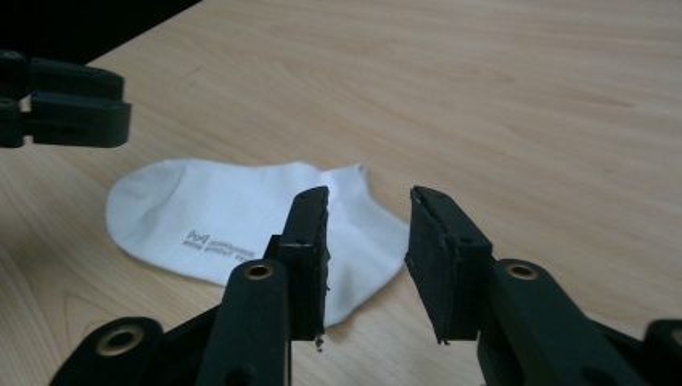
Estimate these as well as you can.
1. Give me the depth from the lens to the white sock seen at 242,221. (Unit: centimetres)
20.0cm
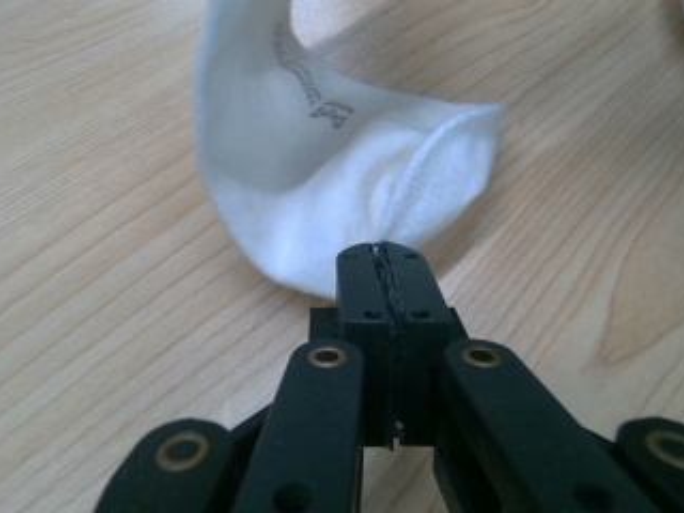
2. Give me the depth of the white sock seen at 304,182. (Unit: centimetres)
11.8cm
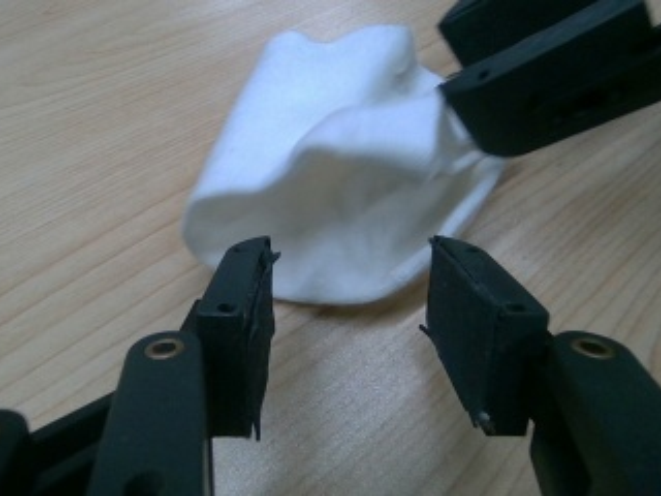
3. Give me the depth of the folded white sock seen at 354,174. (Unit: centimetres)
10.8cm
